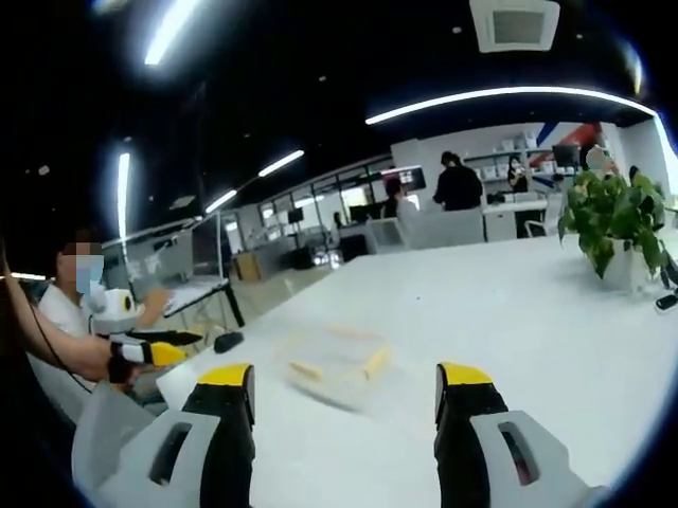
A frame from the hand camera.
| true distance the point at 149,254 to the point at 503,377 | 617 cm |
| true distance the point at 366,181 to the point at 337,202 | 95 cm |
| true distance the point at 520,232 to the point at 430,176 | 314 cm |
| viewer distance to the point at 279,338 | 56 cm |
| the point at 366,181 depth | 566 cm |
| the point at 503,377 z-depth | 24 cm |
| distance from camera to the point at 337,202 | 576 cm |
